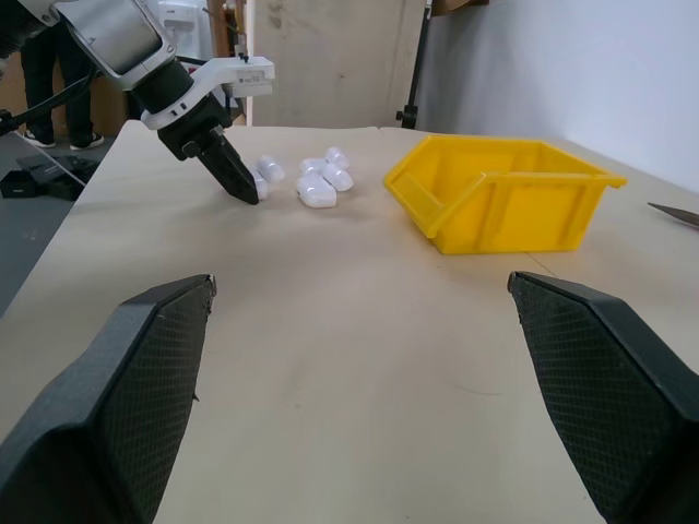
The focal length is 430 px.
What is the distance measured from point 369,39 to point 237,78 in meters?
0.740

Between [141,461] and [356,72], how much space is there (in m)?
1.086

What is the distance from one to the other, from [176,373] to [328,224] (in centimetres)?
33.2

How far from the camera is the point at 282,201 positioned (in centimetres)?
43.9

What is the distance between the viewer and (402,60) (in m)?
1.042

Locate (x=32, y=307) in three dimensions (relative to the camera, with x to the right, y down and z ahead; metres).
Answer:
(-0.192, 0.029, 0.263)

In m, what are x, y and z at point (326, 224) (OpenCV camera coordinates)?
(-0.016, -0.035, 0.404)

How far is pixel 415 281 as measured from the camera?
333mm

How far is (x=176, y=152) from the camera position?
38.2 cm

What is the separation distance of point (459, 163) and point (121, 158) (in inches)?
14.81

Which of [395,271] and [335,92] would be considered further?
[335,92]

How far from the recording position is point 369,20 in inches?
38.43

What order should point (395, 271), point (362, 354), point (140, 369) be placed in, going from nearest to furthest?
point (140, 369), point (362, 354), point (395, 271)

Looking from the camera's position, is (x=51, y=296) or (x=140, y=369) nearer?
(x=140, y=369)

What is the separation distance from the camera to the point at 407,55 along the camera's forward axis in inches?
40.82

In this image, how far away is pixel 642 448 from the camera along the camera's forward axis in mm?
61

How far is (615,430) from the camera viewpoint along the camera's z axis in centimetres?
6.6

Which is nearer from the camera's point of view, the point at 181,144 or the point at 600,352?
the point at 600,352

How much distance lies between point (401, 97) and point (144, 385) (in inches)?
44.46

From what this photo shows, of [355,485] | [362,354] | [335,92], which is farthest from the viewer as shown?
[335,92]

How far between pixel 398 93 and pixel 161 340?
111.6 cm

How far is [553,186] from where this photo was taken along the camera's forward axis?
0.359 meters

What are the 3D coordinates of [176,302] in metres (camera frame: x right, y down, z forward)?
(-0.031, 0.008, 0.080)
